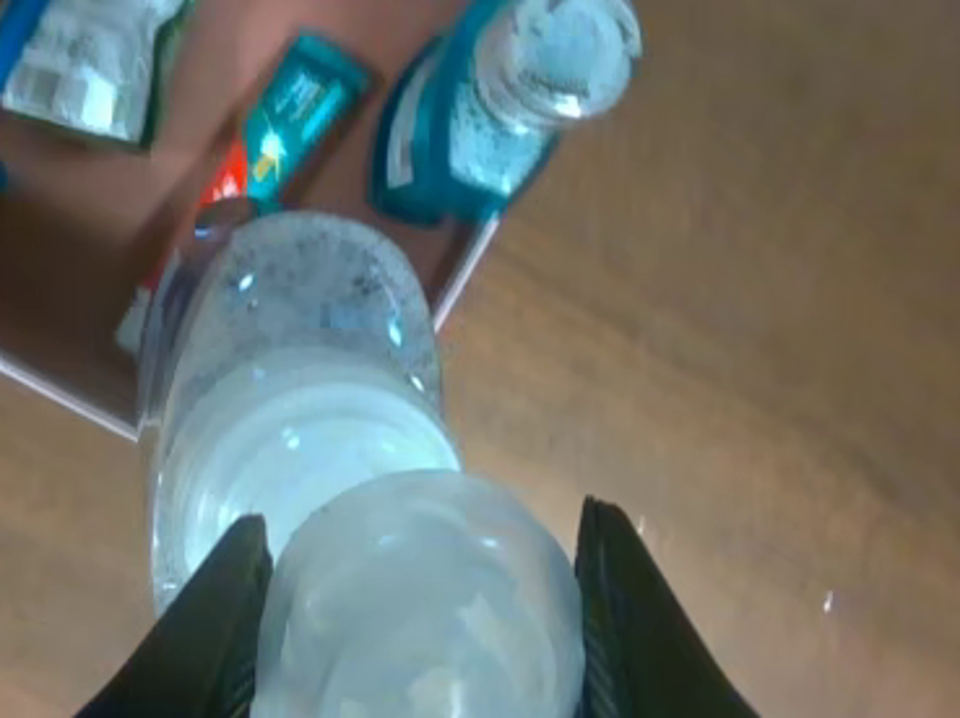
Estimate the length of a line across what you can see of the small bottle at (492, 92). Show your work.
Physical size ≈ 4.6 cm
Edges: (440, 40), (550, 151)
Size in pixels = sqrt((550 - 440)^2 + (151 - 40)^2) = 156 px
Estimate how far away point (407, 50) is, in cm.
36.0
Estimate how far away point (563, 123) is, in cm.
20.3
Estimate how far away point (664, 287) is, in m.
0.39
